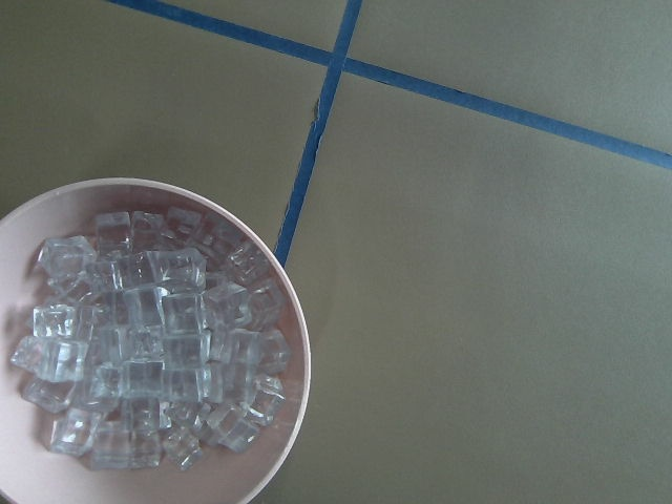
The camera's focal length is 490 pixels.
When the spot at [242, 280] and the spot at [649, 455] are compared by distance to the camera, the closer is the spot at [242, 280].
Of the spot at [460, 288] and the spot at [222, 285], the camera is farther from the spot at [460, 288].
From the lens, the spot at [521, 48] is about 34.6cm away.
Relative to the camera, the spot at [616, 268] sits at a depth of 35.6cm.
